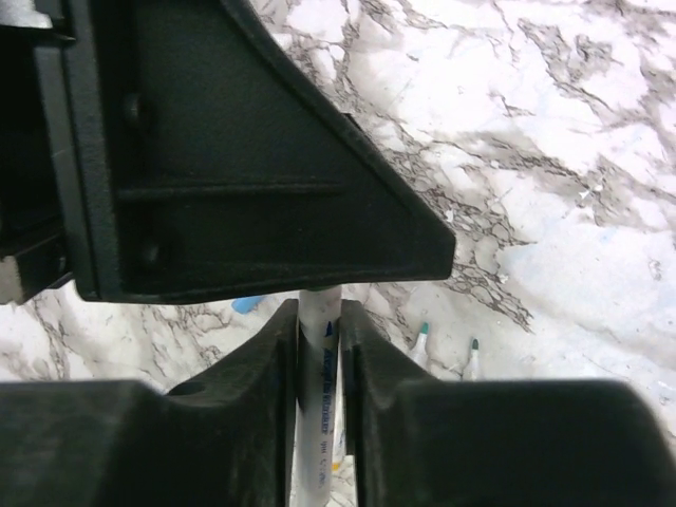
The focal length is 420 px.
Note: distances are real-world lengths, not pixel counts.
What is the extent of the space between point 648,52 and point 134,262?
337mm

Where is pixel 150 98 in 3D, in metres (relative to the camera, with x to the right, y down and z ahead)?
(-0.039, -0.032, 0.085)

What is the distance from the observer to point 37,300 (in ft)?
1.248

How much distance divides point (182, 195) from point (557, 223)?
255 millimetres

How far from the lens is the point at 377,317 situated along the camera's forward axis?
293 mm

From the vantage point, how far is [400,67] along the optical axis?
31.8cm

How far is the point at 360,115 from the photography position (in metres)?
0.321

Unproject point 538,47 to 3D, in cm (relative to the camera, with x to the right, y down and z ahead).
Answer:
(14.1, -14.8, 29.2)

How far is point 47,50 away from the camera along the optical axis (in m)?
0.068

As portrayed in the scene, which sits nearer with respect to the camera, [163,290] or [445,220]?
[163,290]

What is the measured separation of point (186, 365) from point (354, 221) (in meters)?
0.278

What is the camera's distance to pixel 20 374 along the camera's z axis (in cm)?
37.2

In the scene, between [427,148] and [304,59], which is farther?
[304,59]

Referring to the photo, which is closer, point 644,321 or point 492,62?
point 644,321

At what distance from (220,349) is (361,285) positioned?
4.81 inches

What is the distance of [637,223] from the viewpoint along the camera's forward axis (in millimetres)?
258

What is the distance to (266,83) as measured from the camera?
0.087 metres

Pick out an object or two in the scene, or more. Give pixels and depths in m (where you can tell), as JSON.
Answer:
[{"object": "pen", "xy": [320, 369], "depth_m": 0.122}, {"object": "blue cap", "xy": [248, 304]}]
